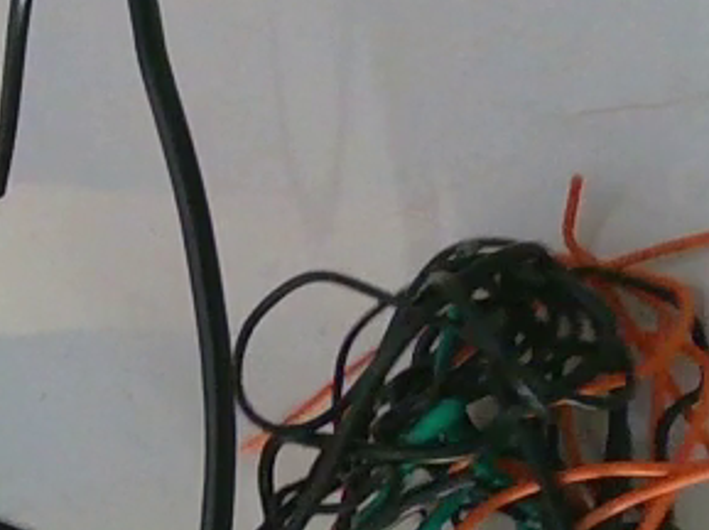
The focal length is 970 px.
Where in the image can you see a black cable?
[207, 300]

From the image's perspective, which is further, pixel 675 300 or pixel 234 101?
pixel 234 101

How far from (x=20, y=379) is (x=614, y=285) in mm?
263

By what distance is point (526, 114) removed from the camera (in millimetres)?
186

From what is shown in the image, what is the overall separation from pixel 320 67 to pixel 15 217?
187mm

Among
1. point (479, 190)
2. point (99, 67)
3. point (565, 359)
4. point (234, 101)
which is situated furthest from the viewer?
point (99, 67)

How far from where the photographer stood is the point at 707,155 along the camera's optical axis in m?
0.160

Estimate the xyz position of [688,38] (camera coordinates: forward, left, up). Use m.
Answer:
(0.163, -0.052, 0.035)

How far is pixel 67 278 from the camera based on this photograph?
33.2cm

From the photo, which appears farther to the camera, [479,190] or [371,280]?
[371,280]

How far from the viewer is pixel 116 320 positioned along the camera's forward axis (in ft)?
0.997

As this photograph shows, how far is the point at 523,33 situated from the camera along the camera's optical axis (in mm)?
187

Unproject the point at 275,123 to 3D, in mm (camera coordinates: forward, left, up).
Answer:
(243, 20, 35)

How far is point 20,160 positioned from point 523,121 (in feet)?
0.783

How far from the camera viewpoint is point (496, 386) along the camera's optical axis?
154mm

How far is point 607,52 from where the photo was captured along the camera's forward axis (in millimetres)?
174

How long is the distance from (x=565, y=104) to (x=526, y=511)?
0.072 meters

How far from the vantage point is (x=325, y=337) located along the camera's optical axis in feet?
0.744
